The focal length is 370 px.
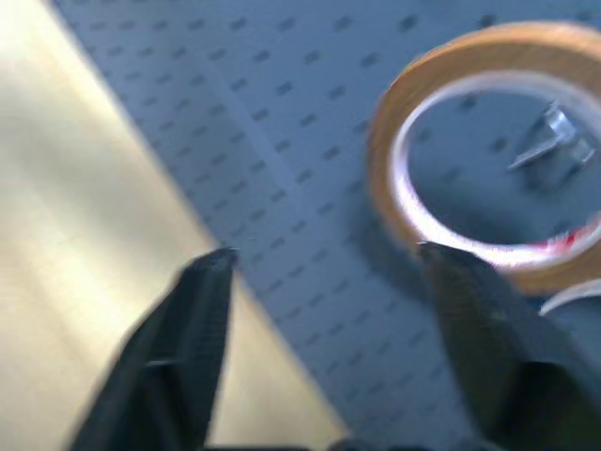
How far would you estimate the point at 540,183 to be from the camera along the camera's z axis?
16.4 centimetres

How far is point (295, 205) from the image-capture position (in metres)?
0.236

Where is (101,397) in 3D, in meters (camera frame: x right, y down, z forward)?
(-0.032, 0.029, 0.061)

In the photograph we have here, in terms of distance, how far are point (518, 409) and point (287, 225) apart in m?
0.186

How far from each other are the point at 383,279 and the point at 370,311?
1.00 inches

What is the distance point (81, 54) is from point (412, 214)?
11.14 inches

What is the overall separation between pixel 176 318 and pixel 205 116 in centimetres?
19.7

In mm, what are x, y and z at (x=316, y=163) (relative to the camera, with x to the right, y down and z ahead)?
(12, -36, 219)

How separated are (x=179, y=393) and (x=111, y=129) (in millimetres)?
265

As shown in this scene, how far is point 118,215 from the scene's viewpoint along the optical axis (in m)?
0.257

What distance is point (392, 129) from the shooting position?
0.141 metres

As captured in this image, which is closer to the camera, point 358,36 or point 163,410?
point 163,410

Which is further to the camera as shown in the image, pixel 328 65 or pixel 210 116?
pixel 210 116

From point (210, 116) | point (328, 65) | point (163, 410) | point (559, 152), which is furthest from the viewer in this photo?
point (210, 116)

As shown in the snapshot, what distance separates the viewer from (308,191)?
22.8 centimetres

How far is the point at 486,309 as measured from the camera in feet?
0.232

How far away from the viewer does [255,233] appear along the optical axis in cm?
25.7

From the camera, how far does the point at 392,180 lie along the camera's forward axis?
0.153 metres

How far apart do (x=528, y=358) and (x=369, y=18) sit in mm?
169

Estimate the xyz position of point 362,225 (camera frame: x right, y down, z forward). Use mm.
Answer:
(39, 0, 219)

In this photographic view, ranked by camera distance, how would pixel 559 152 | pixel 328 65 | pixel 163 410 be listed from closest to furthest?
pixel 163 410 → pixel 559 152 → pixel 328 65

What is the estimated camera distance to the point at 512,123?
162 millimetres

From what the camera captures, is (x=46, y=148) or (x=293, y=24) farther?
(x=46, y=148)
